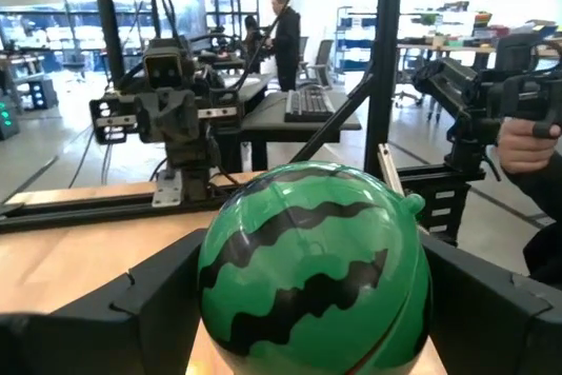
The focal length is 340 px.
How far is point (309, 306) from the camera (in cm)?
6.6
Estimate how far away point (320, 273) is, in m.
0.07
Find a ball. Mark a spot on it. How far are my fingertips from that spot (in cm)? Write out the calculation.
Where the fingertips would meet: pixel (312, 248), depth ≈ 11.0 cm
Ball: pixel (314, 271), depth ≈ 6.7 cm
Ahead = object depth - fingertip depth = 6.7 - 11.0 = -4.3 cm
Right of the fingertips ≈ -0.3 cm
Down from the fingertips ≈ -0.3 cm
Total distance = sqrt(ahead^2 + right^2 + down^2) = sqrt((-4.3)^2 + (-0.3)^2 + (-0.3)^2) = 4.3 cm
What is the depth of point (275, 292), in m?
0.07
